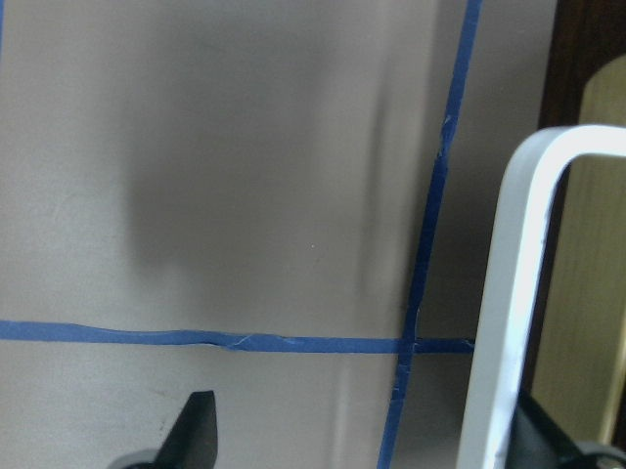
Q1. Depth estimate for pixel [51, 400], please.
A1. 24.2cm or so.

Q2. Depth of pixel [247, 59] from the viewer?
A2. 24.1cm from the camera.

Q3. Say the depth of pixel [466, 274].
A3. It's 30.7cm away.

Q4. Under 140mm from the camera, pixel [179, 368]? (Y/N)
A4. N

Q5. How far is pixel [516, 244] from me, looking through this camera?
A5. Its depth is about 15.3cm.

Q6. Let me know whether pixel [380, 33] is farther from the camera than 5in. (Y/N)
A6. Y

